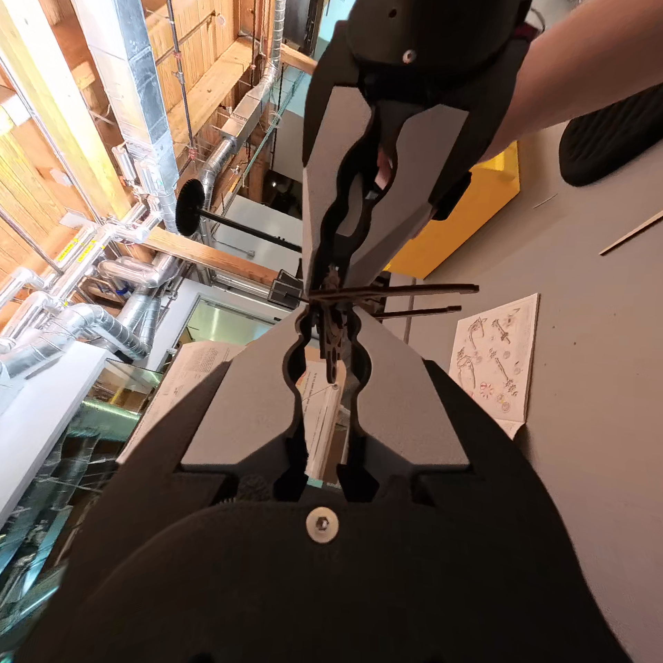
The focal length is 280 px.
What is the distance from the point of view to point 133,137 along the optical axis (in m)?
2.460

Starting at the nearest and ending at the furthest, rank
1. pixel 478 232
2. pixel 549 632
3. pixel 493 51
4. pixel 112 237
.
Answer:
pixel 549 632
pixel 493 51
pixel 478 232
pixel 112 237

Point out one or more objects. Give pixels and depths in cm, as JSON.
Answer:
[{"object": "thin wood strip", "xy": [631, 233], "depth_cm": 25.2}, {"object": "grey table", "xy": [592, 394], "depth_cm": 24.1}, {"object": "yellow box", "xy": [466, 222], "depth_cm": 49.0}]

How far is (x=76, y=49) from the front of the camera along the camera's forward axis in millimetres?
2189

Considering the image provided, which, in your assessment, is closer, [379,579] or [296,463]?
[379,579]

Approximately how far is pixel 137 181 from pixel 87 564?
3642mm

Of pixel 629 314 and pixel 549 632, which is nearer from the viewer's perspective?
pixel 549 632

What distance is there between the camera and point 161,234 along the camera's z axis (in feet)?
10.191

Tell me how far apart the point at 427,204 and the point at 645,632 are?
0.286 m

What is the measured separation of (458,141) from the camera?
0.393 feet

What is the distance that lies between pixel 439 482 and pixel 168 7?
4.104m

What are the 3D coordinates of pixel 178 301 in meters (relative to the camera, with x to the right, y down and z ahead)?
(-2.308, -0.456, 4.201)

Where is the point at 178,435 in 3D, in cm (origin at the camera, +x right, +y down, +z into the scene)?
(-3.9, 2.6, 7.1)

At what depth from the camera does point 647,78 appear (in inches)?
7.03

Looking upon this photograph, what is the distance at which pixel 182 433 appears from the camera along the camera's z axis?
71 mm

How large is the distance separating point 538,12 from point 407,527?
95.0cm

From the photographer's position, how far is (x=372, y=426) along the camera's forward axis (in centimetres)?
7.2

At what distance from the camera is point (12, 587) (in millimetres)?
2800
